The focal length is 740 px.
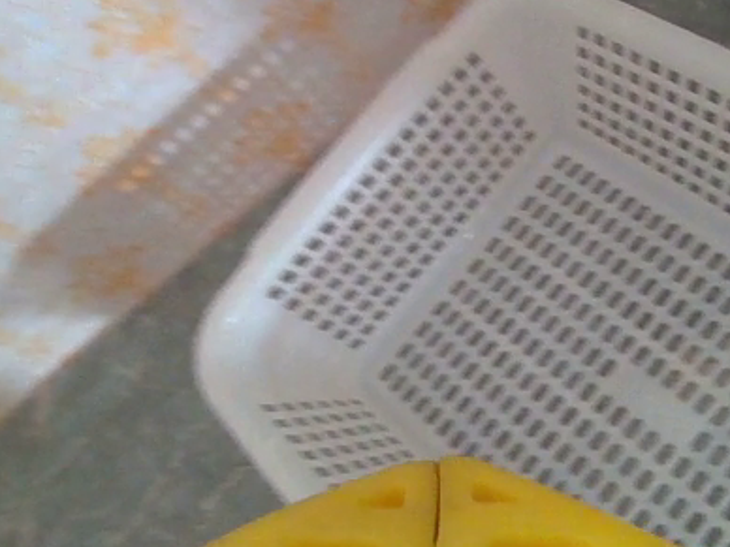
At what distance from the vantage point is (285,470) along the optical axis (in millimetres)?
328

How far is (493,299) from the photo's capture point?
0.412m

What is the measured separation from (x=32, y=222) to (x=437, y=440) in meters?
0.265

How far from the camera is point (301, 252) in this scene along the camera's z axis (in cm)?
37.0

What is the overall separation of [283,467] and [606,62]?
242mm

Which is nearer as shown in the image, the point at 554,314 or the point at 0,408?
the point at 554,314

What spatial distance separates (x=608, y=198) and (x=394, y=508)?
1.161ft

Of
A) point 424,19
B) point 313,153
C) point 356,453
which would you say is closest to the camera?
point 356,453

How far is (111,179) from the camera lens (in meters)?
0.450

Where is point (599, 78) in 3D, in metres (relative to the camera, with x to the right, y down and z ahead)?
(0.119, -0.099, 0.358)

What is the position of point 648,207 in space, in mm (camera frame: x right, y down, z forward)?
(156, -36, 390)

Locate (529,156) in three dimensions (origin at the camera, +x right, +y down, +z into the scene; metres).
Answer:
(0.097, -0.069, 0.422)

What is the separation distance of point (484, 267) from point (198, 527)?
22.9 centimetres

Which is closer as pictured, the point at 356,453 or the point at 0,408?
the point at 356,453

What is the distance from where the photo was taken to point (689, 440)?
1.141 ft

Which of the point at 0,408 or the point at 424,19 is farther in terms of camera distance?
the point at 0,408

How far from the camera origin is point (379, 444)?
0.392 meters

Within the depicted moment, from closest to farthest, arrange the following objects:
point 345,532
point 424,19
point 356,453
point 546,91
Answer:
point 345,532 → point 356,453 → point 546,91 → point 424,19

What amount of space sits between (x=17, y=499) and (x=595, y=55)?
463 mm

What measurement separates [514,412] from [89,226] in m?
0.280

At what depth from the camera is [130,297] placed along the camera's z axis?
0.532m

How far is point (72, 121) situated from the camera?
1.337 ft

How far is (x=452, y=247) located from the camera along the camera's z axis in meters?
0.424
